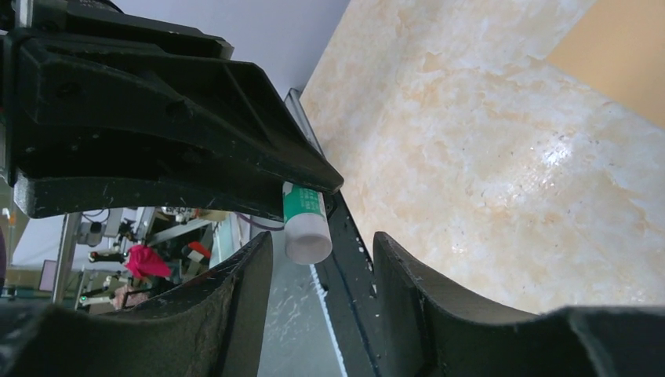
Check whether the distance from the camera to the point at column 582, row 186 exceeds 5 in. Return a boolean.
true
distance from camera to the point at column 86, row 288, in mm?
3106 mm, roughly.
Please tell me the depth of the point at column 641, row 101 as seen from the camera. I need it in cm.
25.7 cm from the camera.
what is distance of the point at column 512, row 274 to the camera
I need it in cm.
The depth is 31.2 cm.
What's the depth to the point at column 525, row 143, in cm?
Close to 32.6 cm.
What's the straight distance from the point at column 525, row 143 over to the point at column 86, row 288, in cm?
Straight line: 383.6 cm.
